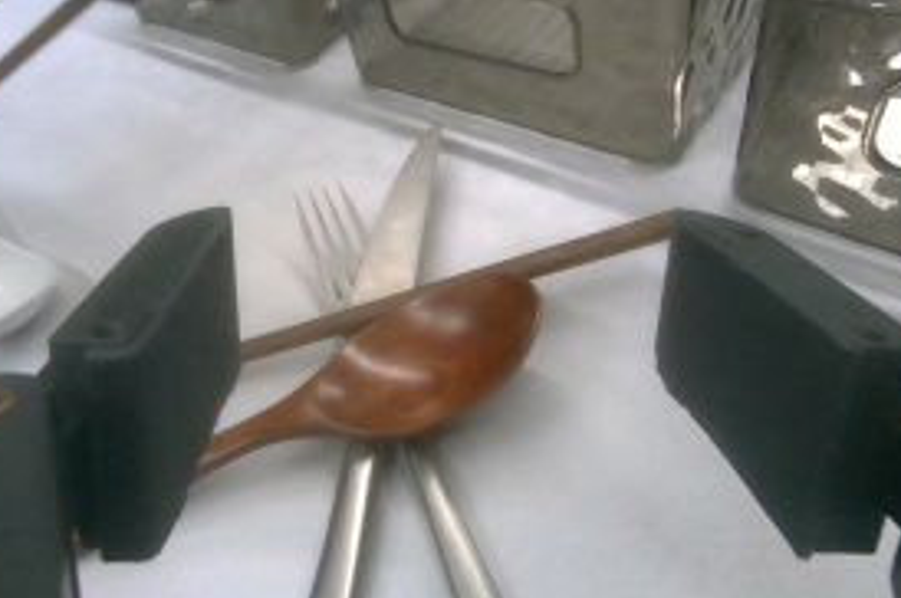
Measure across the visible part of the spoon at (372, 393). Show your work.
Actual size ≈ 2.7 cm
Edge pixels: (345, 346), (396, 434)
Apparent size = √((396 - 345)² + (434 - 346)²) = 102 px
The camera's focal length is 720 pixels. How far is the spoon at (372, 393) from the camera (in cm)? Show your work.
Depth = focal length · actual size / apparent size = 720 · 2.7 / 102 = 19.1 cm
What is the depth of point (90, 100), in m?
0.377
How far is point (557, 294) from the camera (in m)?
0.225
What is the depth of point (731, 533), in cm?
16.6
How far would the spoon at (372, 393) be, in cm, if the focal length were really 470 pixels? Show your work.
Depth = focal length · actual size / apparent size = 470 · 2.7 / 102 = 12.4 cm
